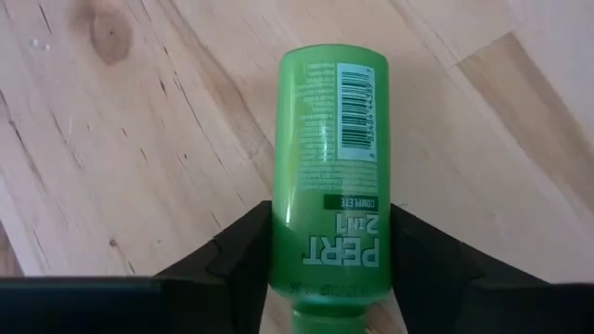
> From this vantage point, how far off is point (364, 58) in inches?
3.6 in
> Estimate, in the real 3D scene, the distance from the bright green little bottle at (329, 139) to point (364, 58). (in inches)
1.1 in
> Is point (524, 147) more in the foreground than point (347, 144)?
no
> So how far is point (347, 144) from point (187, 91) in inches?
2.4 in
